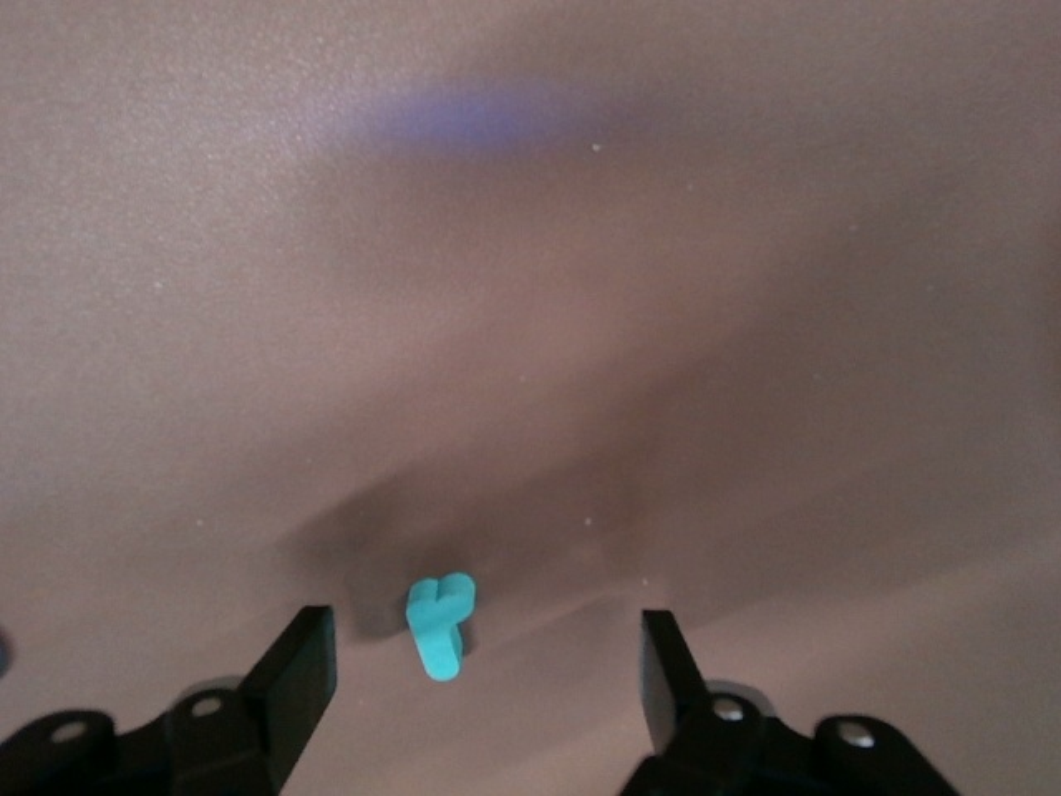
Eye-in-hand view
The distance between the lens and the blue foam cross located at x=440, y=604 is 15.3 cm.
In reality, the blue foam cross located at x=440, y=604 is 1.3 cm wide.
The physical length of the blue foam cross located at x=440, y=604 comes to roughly 2.4 cm.
